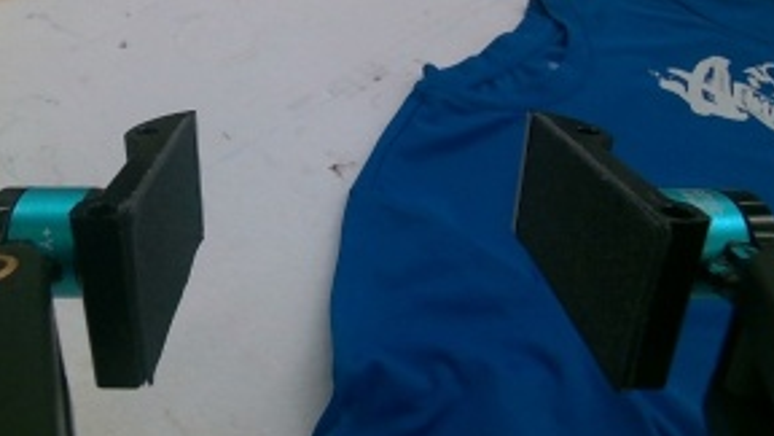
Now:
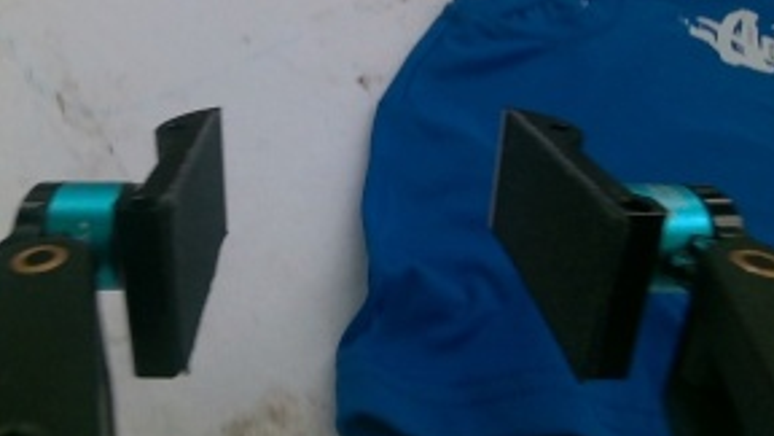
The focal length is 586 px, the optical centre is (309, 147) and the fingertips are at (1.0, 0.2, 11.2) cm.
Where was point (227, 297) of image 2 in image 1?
[206, 398]
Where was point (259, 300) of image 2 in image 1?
[236, 400]
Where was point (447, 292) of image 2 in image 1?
[412, 382]
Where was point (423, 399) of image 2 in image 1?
out of view
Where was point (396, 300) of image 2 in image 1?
[361, 394]
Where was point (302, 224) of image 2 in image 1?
[276, 321]
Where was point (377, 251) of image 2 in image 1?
[343, 346]
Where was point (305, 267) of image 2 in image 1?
[279, 364]
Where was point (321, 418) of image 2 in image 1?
out of view
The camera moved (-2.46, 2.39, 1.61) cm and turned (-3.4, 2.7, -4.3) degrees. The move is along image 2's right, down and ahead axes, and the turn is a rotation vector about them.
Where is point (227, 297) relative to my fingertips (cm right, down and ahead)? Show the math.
In image 1: (206, 398)
Lens distortion: small
With the camera's turn undone = (206, 398) rotated by (3.4, -2.7, 4.3) degrees = (163, 351)
Disparity in x = 163 - 227 = -64 px
Pixels from centre = 163 - 309 = -146 px
Depth = (focal length · move right - pixels from centre · move ahead) / disparity = (586 · (-2.46) - (-146) · 1.61) / (-64) = (-1441.56 - (-235.06)) / (-64) = -1206.5 / (-64) = 18.9 cm
Right of the camera = (x - centre x) · depth / focal length = (227 - 309) · 18.9 / 586 = -2.6 cm
Down from the camera = (y - centre y) · depth / focal length = (297 - 147) · 18.9 / 586 = 4.8 cm
Offset = (right, down, depth) - fingertips = (-2.6, 4.8, 18.9) - (1.0, 0.2, 11.2) = (-3.6, 4.6, 7.7) cm
Between the fingers? no
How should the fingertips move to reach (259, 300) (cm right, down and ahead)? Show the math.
In image 1: (236, 400)
Lens distortion: small
With the camera's turn undone = (236, 400) rotated by (3.4, -2.7, 4.3) degrees = (193, 354)
Disparity in x = 193 - 259 = -66 px
Pixels from centre = 193 - 309 = -116 px
Depth = (focal length · move right - pixels from centre · move ahead) / disparity = (586 · (-2.46) - (-116) · 1.61) / (-66) = (-1441.56 - (-186.76)) / (-66) = -1254.8 / (-66) = 19.0 cm
Right of the camera = (x - centre x) · depth / focal length = (259 - 309) · 19.0 / 586 = -1.6 cm
Down from the camera = (y - centre y) · depth / focal length = (300 - 147) · 19.0 / 586 = 5.0 cm
Offset = (right, down, depth) - fingertips = (-1.6, 5.0, 19.0) - (1.0, 0.2, 11.2) = (-2.6, 4.8, 7.8) cm
Between the fingers? no
